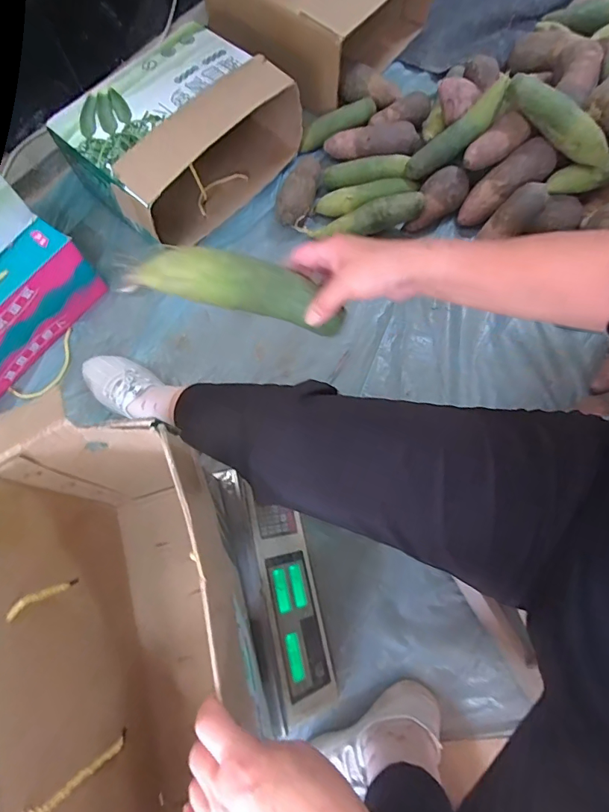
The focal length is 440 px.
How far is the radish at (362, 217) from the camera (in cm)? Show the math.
Edges: (311, 237), (424, 199)
True size: about 22.1 cm
Size in pixels = sqrt((424 - 311)^2 + (237 - 199)^2) = 119 px
Depth = focal length * true size / size in pixels = 440 * 22.1 / 119 = 81.7 cm
